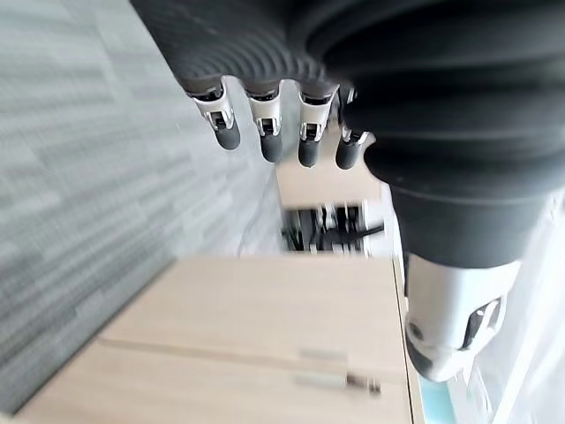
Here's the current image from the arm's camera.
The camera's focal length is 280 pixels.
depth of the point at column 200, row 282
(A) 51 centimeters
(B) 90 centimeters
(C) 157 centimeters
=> B
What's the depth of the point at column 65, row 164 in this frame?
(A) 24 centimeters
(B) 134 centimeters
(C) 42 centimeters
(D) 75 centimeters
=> D
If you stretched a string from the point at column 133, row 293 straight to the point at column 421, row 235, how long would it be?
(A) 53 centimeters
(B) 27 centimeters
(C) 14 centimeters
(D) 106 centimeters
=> D
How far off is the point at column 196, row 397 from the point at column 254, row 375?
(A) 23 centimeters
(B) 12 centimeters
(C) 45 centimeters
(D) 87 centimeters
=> B
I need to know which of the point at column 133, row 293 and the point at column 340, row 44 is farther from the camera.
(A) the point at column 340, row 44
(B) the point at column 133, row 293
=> B
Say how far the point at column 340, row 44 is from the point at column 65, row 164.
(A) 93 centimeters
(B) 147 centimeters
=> A
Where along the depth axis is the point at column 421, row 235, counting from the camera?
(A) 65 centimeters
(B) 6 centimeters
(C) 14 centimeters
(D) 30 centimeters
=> B
